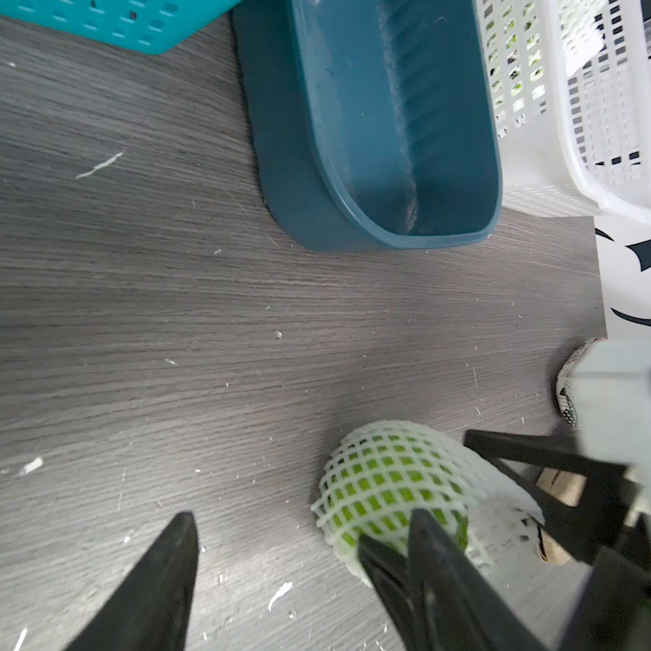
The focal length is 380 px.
[INFO] tip-to-dark blue tub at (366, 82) offset: right by 51 mm; up by 108 mm; forward by 252 mm
